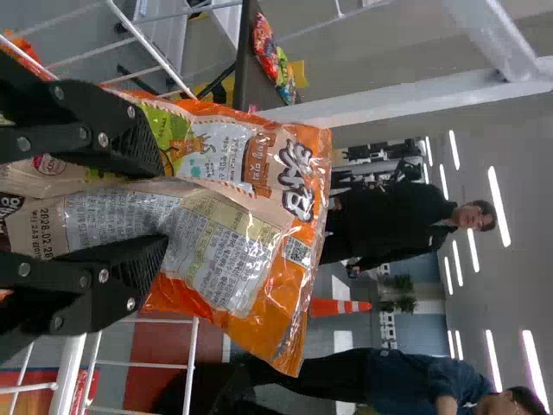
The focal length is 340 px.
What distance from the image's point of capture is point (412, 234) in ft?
5.982

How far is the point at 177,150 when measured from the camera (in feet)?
0.550

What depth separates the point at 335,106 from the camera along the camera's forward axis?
210mm

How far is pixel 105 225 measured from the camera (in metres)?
0.150

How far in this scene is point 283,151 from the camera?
18.3 centimetres

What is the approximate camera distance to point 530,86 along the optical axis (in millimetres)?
186

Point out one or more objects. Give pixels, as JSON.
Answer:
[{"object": "orange-and-white cone", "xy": [333, 307]}]

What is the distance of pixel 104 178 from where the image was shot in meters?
0.150

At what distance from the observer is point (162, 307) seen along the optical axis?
16.2 centimetres
